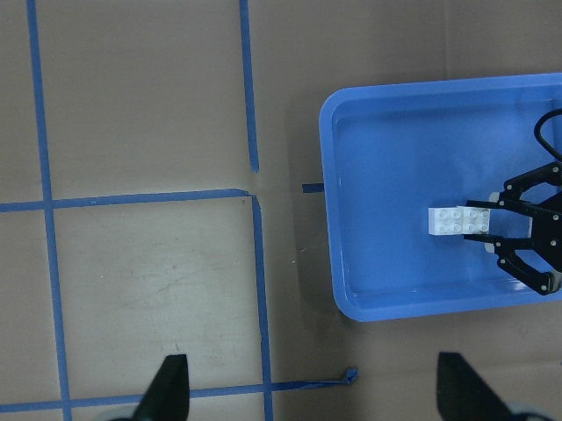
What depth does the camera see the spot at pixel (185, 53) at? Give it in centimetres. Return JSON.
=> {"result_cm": 47.7}
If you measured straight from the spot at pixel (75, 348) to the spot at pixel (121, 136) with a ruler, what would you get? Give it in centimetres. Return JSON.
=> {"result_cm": 26.0}
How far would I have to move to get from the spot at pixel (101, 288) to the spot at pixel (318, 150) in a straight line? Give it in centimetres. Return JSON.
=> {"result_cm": 30.7}
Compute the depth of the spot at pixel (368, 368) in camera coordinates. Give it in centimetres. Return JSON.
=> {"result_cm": 50.6}
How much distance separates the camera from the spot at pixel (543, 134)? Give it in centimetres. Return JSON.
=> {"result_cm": 50.0}
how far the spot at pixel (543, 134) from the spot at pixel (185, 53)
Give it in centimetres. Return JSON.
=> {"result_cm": 44.4}
